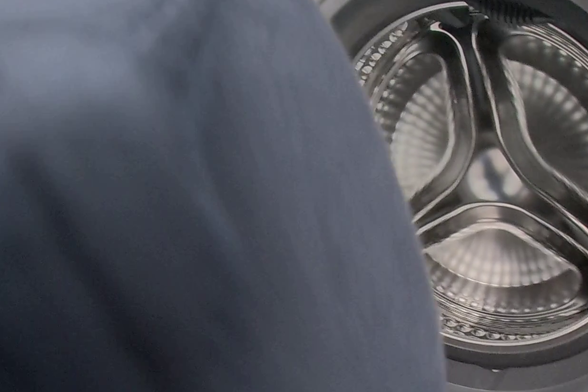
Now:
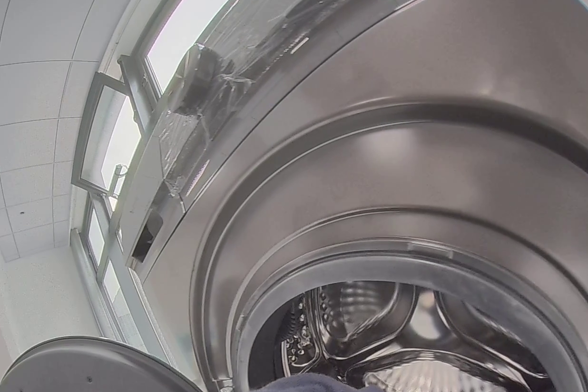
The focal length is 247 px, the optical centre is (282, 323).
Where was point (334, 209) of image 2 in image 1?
out of view
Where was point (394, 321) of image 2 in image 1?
[450, 173]
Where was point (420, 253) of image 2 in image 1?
moved
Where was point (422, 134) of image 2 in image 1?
out of view
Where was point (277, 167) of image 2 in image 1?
out of view
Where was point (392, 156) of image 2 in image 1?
out of view
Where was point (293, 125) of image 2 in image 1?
out of view
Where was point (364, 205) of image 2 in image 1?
out of view
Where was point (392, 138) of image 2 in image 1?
out of view
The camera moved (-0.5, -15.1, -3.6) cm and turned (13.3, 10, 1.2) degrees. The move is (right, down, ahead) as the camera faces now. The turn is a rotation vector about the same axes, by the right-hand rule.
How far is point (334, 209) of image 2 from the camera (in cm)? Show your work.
Match in image 1: out of view, so can't triangulate
Depth by eye ≈ 13.5 cm
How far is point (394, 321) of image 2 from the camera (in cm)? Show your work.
Match in image 1: (450, 173)
Lens distortion: too large to triangulate
Depth by eye ≈ 41.5 cm
